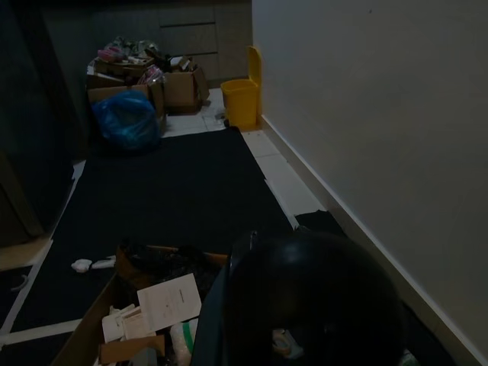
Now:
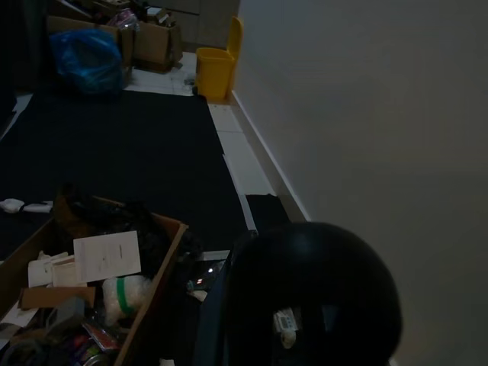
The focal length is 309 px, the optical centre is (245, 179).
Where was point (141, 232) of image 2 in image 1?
[197, 274]
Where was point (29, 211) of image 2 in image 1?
[97, 268]
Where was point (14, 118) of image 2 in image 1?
[73, 185]
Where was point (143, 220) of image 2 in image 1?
[197, 261]
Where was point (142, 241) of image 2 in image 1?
[199, 282]
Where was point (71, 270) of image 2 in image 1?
[139, 321]
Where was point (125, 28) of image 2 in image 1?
[153, 83]
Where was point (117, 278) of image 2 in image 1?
[182, 323]
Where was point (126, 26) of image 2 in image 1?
[154, 80]
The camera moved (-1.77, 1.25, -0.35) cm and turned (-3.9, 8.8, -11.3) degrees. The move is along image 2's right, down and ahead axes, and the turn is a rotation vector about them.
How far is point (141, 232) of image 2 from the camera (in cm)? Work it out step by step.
Match in image 1: (197, 274)
Lens distortion: small
Corrected for the turn = (197, 274) rotated by (3.9, -8.8, 11.3) degrees = (132, 239)
Disparity in x = 132 - 141 = -9 px, too small to triangulate
Depth ≈ 69.6 cm
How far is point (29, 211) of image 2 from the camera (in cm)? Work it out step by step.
Match in image 1: (97, 268)
Lens distortion: small
Corrected for the turn = (97, 268) rotated by (3.9, -8.8, 11.3) degrees = (22, 215)
Disparity in x = 22 - 29 = -7 px, too small to triangulate
Depth ≈ 88.5 cm
